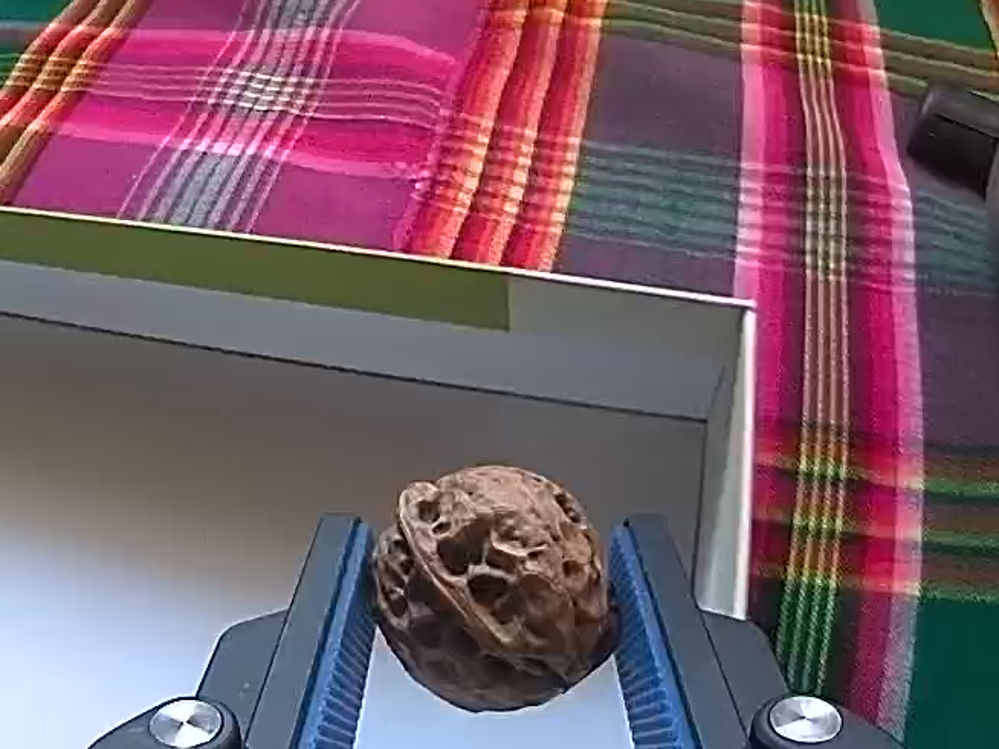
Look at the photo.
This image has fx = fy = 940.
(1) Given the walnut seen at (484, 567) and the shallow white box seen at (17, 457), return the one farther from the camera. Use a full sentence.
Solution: Seen from the camera, of the walnut seen at (484, 567) and the shallow white box seen at (17, 457) the further one is the shallow white box.
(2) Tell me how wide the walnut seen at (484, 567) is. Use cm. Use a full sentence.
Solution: The walnut seen at (484, 567) is approximately 2.7 cm in width.
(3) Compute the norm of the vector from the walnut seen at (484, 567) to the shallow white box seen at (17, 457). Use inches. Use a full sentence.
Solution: The Euclidean distance from the walnut seen at (484, 567) to the shallow white box seen at (17, 457) measures 4.3 in.
